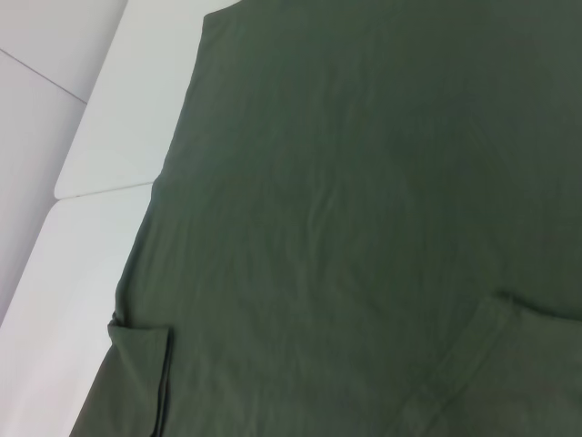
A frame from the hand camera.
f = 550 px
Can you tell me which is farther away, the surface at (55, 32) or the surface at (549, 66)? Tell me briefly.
The surface at (55, 32) is farther.

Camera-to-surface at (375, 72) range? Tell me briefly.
Approximately 49.3 cm.

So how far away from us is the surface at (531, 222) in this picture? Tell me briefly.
34.4 cm.

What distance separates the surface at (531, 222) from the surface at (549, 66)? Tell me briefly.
Somewhere around 11.7 cm.

